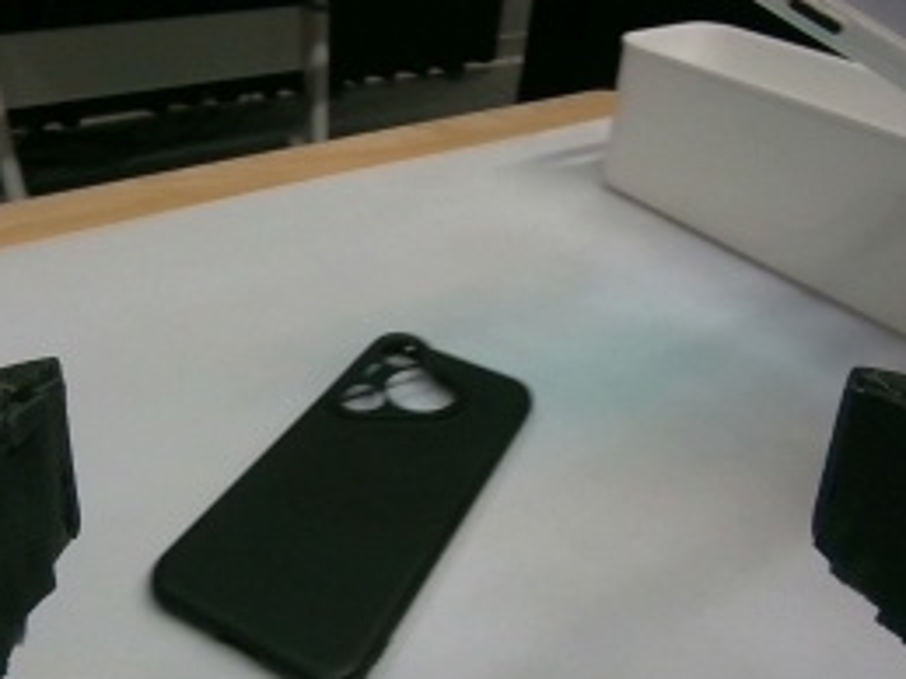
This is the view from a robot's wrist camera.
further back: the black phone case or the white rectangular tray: white rectangular tray
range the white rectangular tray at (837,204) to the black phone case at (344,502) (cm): 30
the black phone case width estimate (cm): 7
